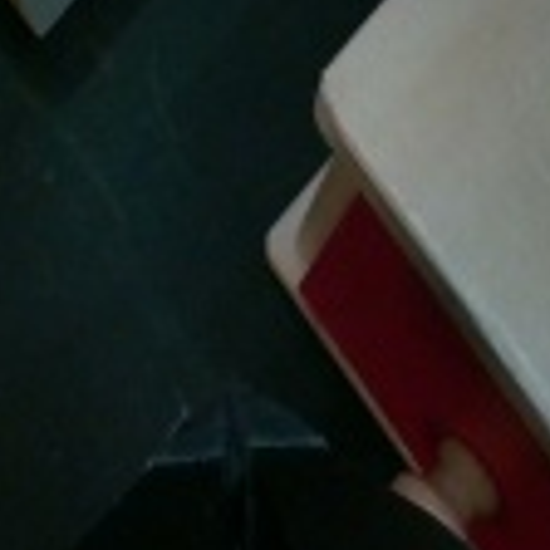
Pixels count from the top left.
<question>Guess how far the small wooden knob handle at pixel (454, 483) is from the lens.
1. 14.1 inches
2. 7.8 inches
3. 4.3 inches
4. 25.5 inches</question>
<answer>2. 7.8 inches</answer>
<question>Determine the distance from pixel (130, 61) to the small wooden knob handle at pixel (454, 483).
1. 10.3 inches
2. 3.8 inches
3. 6.3 inches</question>
<answer>3. 6.3 inches</answer>
<question>Range to pixel (154, 419)?
1. 10.1 inches
2. 14.2 inches</question>
<answer>1. 10.1 inches</answer>
<question>What's the distance to pixel (66, 41) from the camera position?
1. 5.0 inches
2. 10.9 inches</question>
<answer>2. 10.9 inches</answer>
<question>How far from the camera would you say pixel (468, 414) is?
1. 5.5 inches
2. 7.8 inches</question>
<answer>2. 7.8 inches</answer>
<question>For this image, determine the depth of pixel (154, 424).
1. 18.0 inches
2. 10.1 inches
3. 32.0 inches</question>
<answer>2. 10.1 inches</answer>
